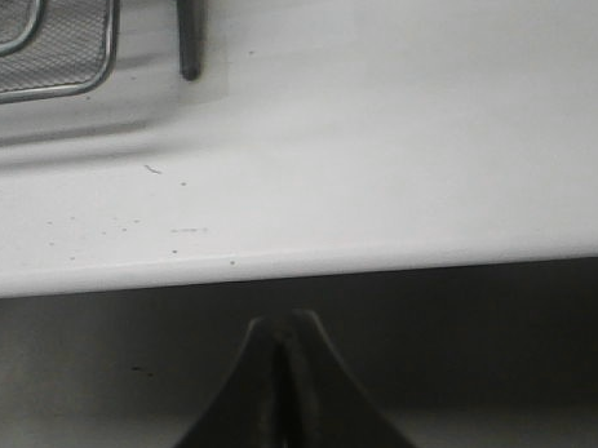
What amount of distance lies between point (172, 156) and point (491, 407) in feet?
2.440

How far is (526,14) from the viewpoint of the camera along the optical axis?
329mm

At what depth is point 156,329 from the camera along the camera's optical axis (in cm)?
107.6

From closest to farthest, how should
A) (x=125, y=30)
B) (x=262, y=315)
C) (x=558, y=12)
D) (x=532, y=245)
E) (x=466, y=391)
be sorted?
(x=532, y=245), (x=558, y=12), (x=125, y=30), (x=466, y=391), (x=262, y=315)

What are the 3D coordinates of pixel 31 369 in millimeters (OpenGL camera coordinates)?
(-465, -253, -1111)

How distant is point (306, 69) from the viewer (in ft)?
1.134

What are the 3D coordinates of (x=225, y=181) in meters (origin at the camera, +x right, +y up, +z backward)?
(-0.039, 0.023, -0.336)

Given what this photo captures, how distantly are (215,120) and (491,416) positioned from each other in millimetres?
743

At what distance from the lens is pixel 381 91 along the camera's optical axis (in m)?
0.333

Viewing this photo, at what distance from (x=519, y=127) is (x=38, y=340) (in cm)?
102.0

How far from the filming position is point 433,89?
32.7 cm

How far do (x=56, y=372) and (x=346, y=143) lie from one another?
3.073 feet

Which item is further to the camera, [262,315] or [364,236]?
[262,315]

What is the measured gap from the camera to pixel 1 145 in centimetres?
37.0

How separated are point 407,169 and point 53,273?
195 millimetres

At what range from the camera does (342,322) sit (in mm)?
1010

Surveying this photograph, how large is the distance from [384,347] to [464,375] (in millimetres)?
120

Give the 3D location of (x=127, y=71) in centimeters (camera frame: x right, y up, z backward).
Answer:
(-10.1, 9.0, -36.8)

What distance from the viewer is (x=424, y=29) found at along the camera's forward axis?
33.8cm

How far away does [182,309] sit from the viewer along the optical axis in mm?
1067

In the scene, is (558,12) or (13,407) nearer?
(558,12)

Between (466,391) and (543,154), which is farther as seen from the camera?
(466,391)

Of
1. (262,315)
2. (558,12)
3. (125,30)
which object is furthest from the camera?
(262,315)
